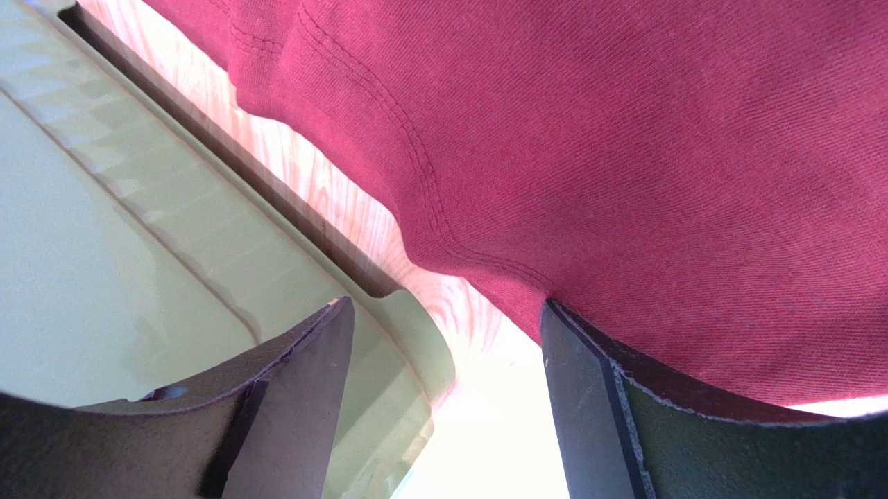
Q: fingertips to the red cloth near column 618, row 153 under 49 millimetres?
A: nope
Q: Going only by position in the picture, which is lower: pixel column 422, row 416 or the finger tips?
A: pixel column 422, row 416
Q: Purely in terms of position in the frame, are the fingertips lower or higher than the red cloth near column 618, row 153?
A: lower
